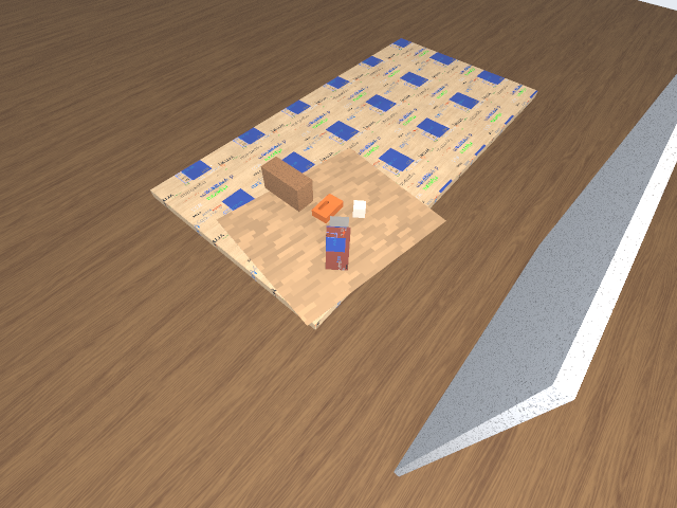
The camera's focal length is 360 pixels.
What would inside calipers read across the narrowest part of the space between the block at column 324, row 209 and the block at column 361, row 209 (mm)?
27 mm.

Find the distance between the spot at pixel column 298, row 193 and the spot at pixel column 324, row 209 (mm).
76 mm.

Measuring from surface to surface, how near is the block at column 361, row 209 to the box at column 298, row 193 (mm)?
107 mm.

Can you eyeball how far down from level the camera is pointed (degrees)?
55 degrees.

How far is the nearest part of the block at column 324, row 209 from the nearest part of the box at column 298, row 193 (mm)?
29 mm.

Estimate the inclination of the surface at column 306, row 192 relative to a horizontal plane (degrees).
89 degrees.

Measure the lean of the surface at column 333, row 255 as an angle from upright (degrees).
16 degrees.

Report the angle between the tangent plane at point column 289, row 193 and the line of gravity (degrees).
1 degree.

